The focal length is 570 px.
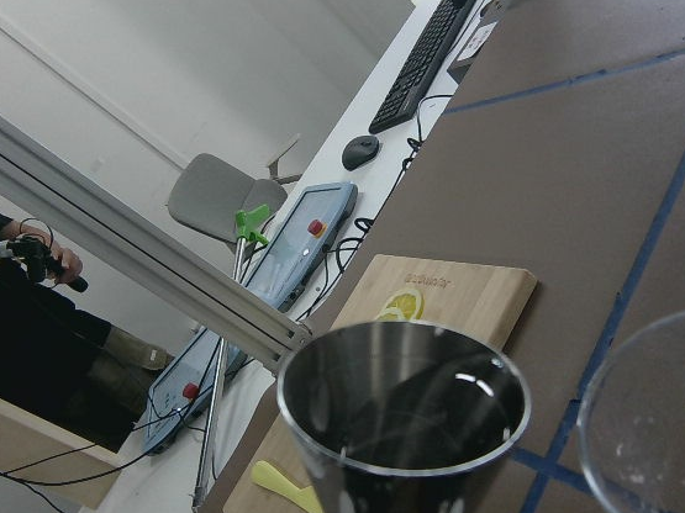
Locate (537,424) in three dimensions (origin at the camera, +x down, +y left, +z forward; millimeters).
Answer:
(118, -136, 401)

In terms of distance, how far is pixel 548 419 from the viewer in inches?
15.63

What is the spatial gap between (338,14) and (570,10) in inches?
76.44

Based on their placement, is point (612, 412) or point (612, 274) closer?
point (612, 412)

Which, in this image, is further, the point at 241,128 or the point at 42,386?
the point at 241,128

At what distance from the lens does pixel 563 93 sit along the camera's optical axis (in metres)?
0.62

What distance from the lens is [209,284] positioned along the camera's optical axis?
0.64m

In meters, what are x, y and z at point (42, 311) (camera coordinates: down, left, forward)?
(0.141, 0.768, 1.477)

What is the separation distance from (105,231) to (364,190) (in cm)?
60.3

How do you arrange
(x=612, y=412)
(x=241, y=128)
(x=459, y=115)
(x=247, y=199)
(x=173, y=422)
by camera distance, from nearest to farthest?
(x=612, y=412) → (x=459, y=115) → (x=173, y=422) → (x=247, y=199) → (x=241, y=128)

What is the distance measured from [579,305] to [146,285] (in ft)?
1.40

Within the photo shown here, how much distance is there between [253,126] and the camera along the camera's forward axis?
269.6cm

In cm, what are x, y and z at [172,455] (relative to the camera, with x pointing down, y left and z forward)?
(36.7, 31.4, 106.2)

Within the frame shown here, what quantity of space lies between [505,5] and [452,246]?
0.53 meters

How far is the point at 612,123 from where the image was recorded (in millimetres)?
530

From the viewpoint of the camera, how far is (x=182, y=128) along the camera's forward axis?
253.7 cm

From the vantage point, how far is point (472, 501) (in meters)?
0.17

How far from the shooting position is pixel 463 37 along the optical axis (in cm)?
118.8

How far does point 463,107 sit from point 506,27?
0.511ft

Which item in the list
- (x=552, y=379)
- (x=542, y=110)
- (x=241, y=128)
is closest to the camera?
(x=552, y=379)

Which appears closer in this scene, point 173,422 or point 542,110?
point 542,110

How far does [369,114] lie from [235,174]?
0.99 meters

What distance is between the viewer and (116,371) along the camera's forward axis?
154.6cm
